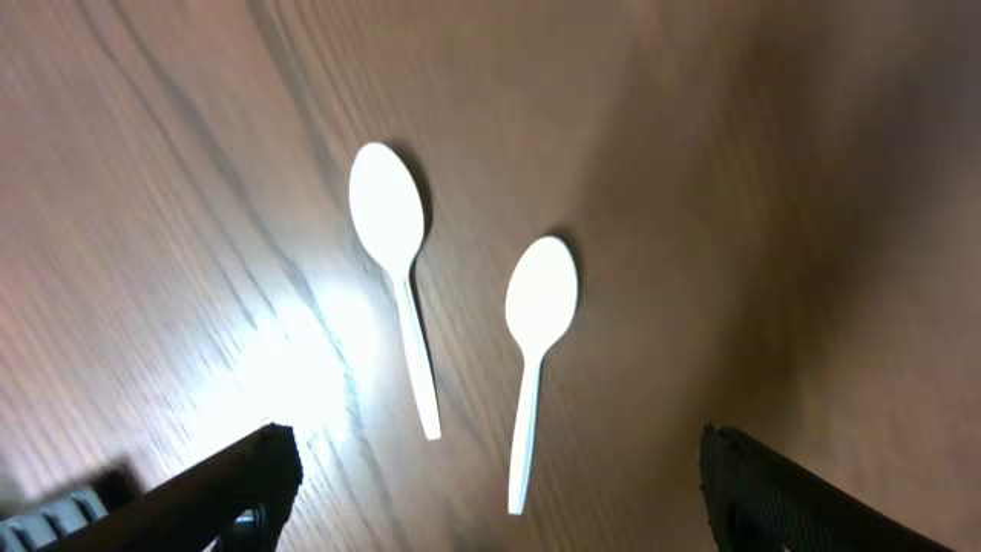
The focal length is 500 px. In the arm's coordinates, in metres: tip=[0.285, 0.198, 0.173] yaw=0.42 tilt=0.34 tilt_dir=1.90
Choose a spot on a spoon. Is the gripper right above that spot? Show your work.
Spoon: pixel (387, 206)
Where the gripper would land: (481, 296)
Gap right in the picture ≈ -0.052 m
Gap up in the picture ≈ 0.050 m
Picture right, in the arm's axes = (cos(yaw), sin(yaw)) = (cos(0.42), sin(0.42)) = (0.913, 0.408)
Picture up, in the arm's axes = (-sin(yaw), cos(yaw)) = (-0.408, 0.913)
Move = gap right * picture right + gap up * picture up = -0.052 * (0.913, 0.408) + 0.050 * (-0.408, 0.913) = (-0.068, 0.024) m
Target = tip + move = (0.285, 0.198) + (-0.068, 0.024) = (0.217, 0.222) m
Distance to move = sqrt((-0.068)^2 + 0.024^2) = 0.072 m
Lined up (within 0.02 m)? 0.072 >= 0.02, so no
